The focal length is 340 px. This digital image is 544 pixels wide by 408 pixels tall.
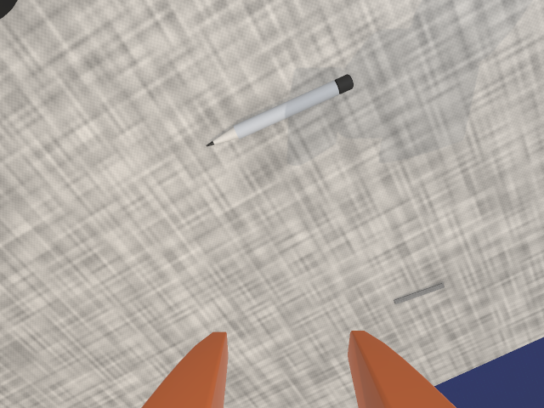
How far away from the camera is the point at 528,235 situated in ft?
0.96

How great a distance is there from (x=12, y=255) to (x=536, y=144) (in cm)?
41.9

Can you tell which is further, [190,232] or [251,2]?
[190,232]

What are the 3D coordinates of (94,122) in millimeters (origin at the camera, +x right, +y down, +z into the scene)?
(-123, -56, 237)

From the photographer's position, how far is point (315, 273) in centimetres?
29.1

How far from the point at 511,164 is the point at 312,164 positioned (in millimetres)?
159

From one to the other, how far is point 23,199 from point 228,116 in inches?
6.48

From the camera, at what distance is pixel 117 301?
0.945 feet

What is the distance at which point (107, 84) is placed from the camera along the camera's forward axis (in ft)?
0.75

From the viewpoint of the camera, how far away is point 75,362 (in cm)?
30.7

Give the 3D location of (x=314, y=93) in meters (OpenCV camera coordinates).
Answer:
(0.029, -0.075, 0.230)

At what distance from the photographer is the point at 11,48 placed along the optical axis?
0.713 ft

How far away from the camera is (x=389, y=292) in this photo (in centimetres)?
30.4

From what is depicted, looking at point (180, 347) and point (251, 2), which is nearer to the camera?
point (251, 2)

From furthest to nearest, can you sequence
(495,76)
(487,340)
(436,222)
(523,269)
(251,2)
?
1. (487,340)
2. (523,269)
3. (436,222)
4. (495,76)
5. (251,2)

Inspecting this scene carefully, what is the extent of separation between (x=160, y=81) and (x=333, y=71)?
119mm

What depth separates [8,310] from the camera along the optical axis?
284 mm

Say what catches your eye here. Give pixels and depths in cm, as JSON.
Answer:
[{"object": "pen", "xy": [286, 110], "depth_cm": 23.2}]
